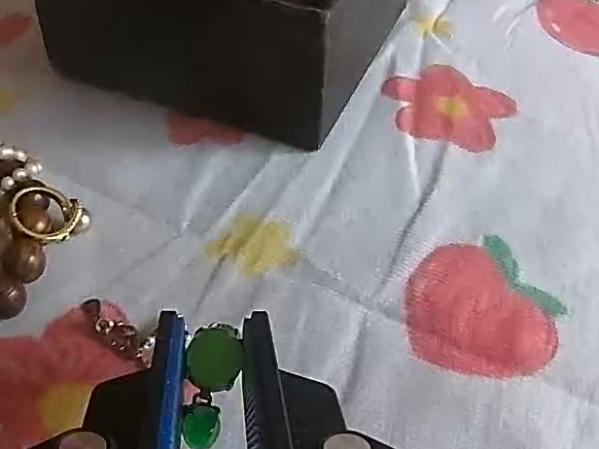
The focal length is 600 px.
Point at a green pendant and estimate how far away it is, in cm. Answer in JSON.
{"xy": [213, 360], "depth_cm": 11.4}
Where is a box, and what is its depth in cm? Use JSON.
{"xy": [126, 13], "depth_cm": 21.1}
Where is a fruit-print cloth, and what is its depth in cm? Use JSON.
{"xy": [569, 246], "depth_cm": 17.1}
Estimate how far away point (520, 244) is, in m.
0.174
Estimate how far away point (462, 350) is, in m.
0.149
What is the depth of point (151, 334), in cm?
16.1
